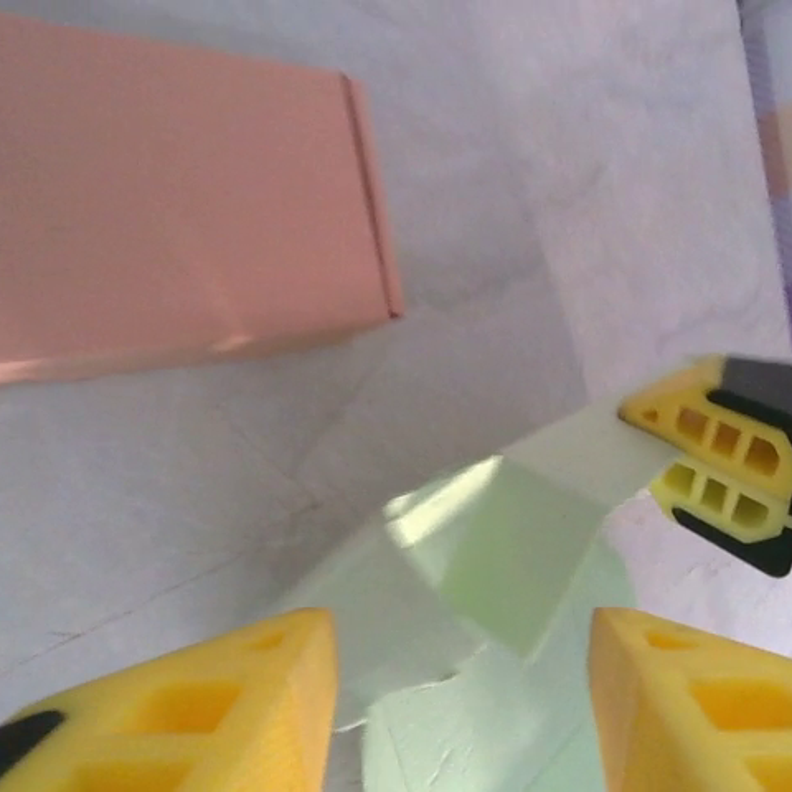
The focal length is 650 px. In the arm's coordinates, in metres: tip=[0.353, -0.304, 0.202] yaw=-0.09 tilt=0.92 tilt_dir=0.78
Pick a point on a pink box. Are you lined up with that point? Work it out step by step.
Pink box: at (157, 205)
Where the gripper would land if lowered straight down: (131, 577)
Gap right in the picture ≈ -0.014 m (measured in the arm's xy plane; from this camera angle, the point appears right of the landing spot)
Gap up in the picture ≈ 0.119 m
Picture right, in the arm's axes = (cos(yaw), sin(yaw)) = (cos(-0.09), sin(-0.09)) = (0.996, -0.090)
Picture up, in the arm's axes = (-sin(yaw), cos(yaw)) = (0.090, 0.996)
Move = gap right * picture right + gap up * picture up = -0.014 * (0.996, -0.090) + 0.119 * (0.090, 0.996) = (-0.003, 0.120) m
Goal = tip + move = (0.353, -0.304) + (-0.003, 0.120) = (0.350, -0.184) m
Length of the move = sqrt((-0.003)^2 + 0.120^2) = 0.120 m
Lined up (within 0.02 m)? 0.120 >= 0.02, so no
